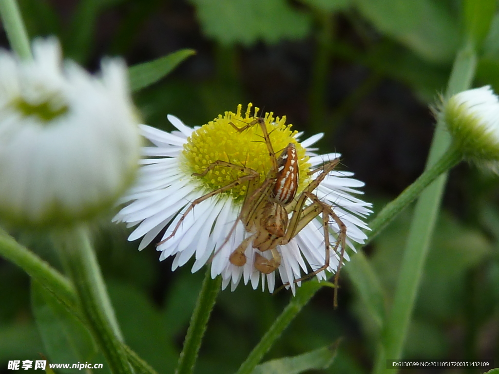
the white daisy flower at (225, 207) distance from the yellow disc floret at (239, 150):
4 mm
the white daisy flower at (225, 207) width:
16 mm
